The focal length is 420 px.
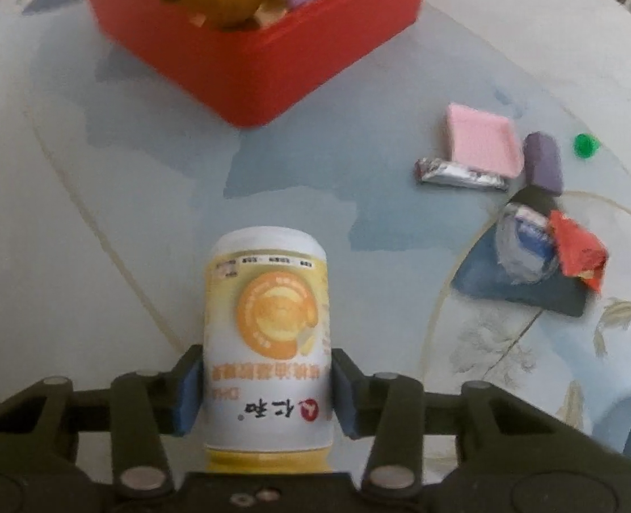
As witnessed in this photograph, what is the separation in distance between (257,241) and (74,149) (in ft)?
0.550

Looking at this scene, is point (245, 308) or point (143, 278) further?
point (143, 278)

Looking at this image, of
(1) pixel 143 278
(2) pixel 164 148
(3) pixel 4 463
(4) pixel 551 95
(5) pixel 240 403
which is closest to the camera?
(3) pixel 4 463

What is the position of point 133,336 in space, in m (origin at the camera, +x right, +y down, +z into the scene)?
(-0.083, 0.037, 0.179)

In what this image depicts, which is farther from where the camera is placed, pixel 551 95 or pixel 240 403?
pixel 551 95

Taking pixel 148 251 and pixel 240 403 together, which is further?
pixel 148 251

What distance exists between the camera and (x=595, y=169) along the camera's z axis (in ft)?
0.789

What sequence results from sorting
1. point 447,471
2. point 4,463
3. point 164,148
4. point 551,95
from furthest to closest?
point 551,95
point 164,148
point 447,471
point 4,463

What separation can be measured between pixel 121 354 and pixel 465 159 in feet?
0.665

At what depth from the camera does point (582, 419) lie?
0.178 meters

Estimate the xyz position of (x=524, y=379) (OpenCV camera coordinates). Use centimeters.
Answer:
(10.4, 5.9, 18.4)

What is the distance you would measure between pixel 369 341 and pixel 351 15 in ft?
0.562

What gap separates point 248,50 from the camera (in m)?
0.173

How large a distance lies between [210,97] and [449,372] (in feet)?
0.620

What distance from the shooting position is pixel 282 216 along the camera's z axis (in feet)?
0.681

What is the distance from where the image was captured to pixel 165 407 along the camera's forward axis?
8.9 cm

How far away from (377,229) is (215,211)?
81mm

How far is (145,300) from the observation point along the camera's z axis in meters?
0.186

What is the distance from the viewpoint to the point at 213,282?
0.123m

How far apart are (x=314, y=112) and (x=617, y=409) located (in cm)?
24.4

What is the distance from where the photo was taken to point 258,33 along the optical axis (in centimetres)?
16.8

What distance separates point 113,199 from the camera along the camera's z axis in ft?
0.672

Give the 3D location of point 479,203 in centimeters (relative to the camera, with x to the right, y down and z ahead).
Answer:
(9.1, -2.9, 22.0)
